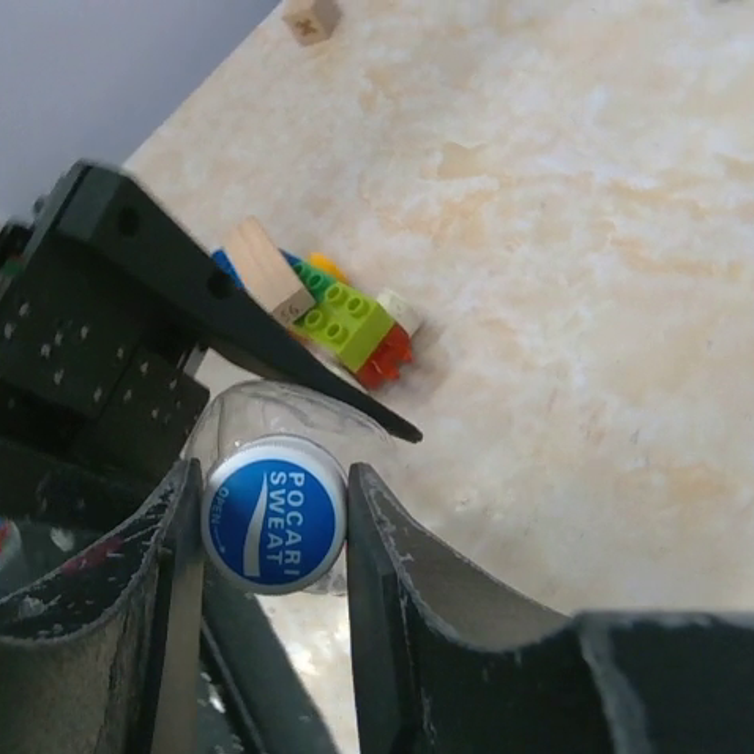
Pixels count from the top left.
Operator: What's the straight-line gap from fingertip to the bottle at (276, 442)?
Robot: Something like 17 millimeters.
